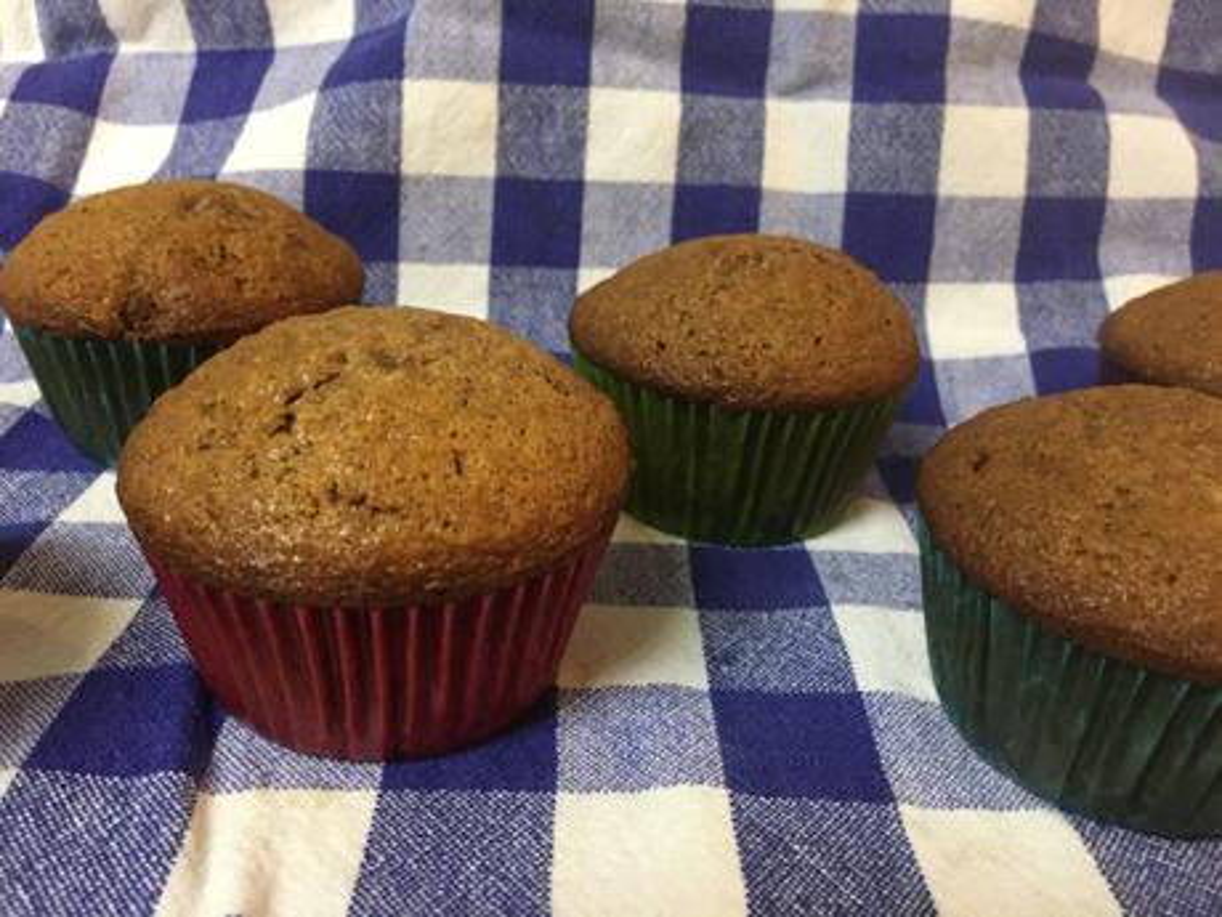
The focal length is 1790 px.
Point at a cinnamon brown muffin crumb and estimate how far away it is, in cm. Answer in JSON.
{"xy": [375, 461], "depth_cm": 26.1}
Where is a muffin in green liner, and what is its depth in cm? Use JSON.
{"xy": [747, 381], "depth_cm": 32.5}
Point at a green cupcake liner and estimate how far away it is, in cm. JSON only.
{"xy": [742, 463], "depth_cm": 33.7}
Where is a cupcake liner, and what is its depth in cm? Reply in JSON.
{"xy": [383, 660], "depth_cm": 26.5}
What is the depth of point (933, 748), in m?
0.29
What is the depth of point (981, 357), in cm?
42.7
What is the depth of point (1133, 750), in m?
0.27
